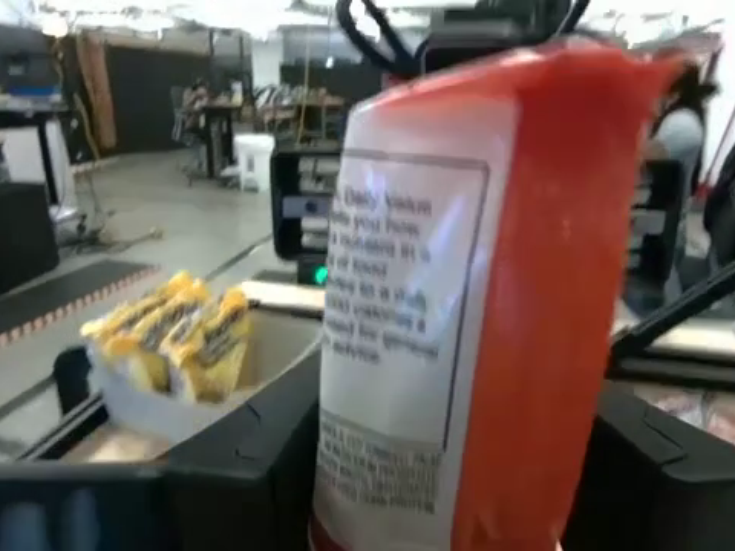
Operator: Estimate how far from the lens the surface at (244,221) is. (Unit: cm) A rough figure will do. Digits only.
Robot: 467
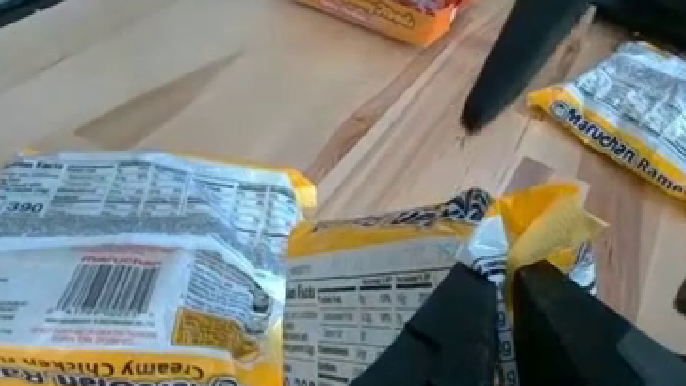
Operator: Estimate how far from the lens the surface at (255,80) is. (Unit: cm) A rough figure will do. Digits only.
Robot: 39
